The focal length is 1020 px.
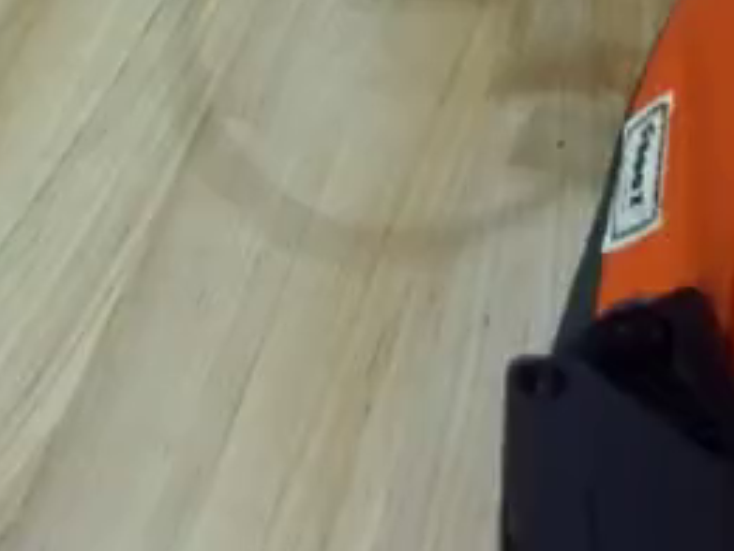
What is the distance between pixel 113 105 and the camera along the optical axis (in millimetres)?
334

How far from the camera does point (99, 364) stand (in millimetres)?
289

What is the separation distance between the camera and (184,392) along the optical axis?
281 millimetres

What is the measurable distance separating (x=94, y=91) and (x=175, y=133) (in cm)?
3.5

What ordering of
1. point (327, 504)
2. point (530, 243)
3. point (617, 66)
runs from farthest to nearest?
point (617, 66)
point (530, 243)
point (327, 504)

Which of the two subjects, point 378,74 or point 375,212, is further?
point 378,74

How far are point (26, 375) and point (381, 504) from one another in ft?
0.348

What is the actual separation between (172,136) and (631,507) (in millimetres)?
228

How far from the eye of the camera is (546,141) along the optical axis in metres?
0.299

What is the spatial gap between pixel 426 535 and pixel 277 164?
122mm

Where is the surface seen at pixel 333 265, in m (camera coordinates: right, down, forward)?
(-0.009, -0.003, 0.291)

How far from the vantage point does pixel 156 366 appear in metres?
0.286

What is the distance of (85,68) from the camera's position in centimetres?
34.4

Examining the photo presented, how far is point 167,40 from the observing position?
34.4 centimetres

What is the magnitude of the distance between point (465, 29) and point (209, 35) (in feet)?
0.277

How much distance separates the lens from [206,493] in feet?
0.872

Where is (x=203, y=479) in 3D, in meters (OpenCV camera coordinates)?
(-0.040, 0.051, 0.268)

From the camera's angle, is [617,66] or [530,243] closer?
[530,243]

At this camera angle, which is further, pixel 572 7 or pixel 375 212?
pixel 572 7

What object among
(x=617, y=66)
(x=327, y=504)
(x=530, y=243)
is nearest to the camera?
(x=327, y=504)

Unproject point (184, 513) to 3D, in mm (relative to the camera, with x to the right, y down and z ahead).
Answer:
(-45, 59, 264)

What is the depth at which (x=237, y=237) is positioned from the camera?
30.1cm

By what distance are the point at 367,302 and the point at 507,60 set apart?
0.302 ft
